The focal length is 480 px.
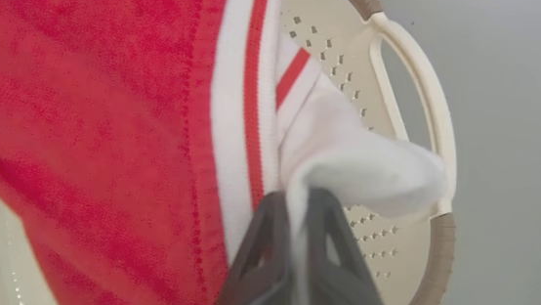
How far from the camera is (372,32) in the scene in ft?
0.961

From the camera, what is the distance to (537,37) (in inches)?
17.41

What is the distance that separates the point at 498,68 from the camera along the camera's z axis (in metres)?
0.431

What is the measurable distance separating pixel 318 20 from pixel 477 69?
19.2 cm

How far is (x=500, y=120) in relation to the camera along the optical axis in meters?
0.418

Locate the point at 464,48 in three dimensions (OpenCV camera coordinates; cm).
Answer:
(17.8, -9.6, 43.4)

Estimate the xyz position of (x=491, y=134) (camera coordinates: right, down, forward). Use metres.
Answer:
(0.196, -0.016, 0.414)

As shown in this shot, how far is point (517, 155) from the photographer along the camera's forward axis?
0.411 metres

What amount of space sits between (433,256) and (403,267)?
24mm

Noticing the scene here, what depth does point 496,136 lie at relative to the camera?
0.414 metres

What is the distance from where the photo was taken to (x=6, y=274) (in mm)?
310

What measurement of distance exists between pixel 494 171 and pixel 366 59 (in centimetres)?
18.3

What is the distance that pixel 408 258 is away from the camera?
261 millimetres

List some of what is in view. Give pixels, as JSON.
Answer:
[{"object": "clothes", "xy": [78, 32]}]

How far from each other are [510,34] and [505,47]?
0.015 metres
